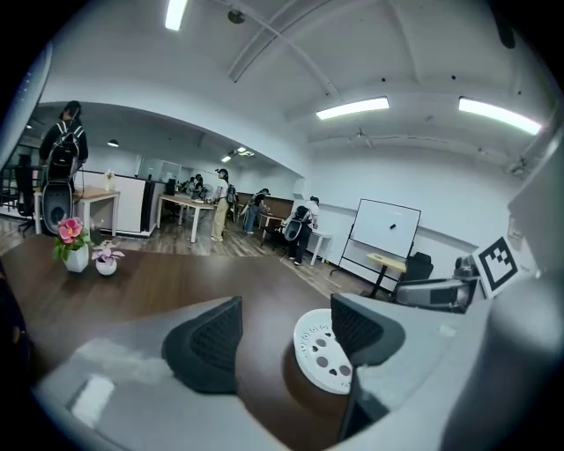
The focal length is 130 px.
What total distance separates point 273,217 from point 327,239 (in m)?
1.74

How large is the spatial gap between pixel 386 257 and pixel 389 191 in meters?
1.31

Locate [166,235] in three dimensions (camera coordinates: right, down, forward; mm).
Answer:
(-2327, 91, 2020)

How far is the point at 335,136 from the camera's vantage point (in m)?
2.69

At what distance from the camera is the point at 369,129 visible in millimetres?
2084

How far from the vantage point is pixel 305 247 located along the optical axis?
2754 mm

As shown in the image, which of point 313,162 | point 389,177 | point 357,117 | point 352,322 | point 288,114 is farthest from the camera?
point 313,162

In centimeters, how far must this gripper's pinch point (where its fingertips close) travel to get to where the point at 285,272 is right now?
48.8

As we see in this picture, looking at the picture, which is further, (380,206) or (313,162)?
(313,162)

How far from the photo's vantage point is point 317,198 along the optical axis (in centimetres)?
291.9

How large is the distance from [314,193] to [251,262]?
10.750 ft

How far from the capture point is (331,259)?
3.08 metres

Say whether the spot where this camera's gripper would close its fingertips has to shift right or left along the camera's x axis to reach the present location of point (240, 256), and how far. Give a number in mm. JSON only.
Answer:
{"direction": "left", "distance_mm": 234}

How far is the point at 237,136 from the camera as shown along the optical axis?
85.84 inches

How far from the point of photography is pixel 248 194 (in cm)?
557.9

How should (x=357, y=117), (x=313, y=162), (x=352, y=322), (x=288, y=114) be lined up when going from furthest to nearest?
(x=313, y=162), (x=288, y=114), (x=357, y=117), (x=352, y=322)

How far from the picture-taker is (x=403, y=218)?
1.92 m

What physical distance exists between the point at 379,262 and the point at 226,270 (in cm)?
196.9

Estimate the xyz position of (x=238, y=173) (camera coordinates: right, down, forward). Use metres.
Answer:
(-2.140, -2.519, 5.304)

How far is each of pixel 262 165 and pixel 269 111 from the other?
3002 mm

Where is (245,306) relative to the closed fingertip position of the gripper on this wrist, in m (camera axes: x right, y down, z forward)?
(-0.119, 0.146, 0.202)

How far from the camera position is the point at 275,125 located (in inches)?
101.42

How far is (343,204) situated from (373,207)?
2.355 feet

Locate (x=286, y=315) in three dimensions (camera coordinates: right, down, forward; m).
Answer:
(-0.002, 0.227, 0.320)

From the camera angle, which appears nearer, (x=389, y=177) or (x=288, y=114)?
(x=389, y=177)

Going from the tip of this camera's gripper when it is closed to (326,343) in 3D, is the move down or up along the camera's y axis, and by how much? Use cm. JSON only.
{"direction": "down", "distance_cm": 20.4}
